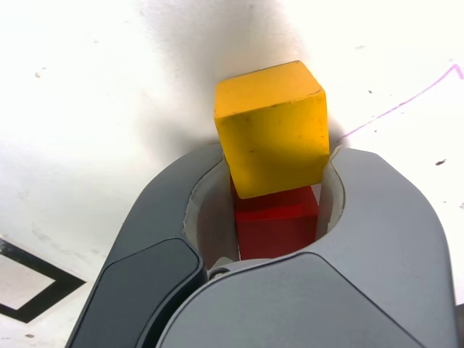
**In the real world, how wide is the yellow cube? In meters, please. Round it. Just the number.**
0.04

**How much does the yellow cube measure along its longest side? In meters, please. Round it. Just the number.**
0.05

